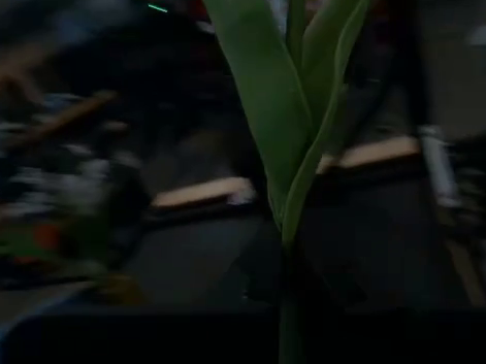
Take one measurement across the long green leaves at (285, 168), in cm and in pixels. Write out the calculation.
Real span ~ 6.4 cm
Opposite edges: (285, 33), (285, 243)
Span in pixels = 243 - 33 = 210 px
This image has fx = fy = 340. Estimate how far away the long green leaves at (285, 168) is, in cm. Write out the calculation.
Depth = focal length * real span / span in pixels = 340 * 6.4 / 210 = 10.4 cm
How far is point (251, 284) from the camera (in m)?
0.066
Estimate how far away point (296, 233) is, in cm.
9.4
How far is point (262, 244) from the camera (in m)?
0.086
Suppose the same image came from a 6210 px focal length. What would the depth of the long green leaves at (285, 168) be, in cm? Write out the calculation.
Depth = focal length * real span / span in pixels = 6210 * 6.4 / 210 = 189.3 cm
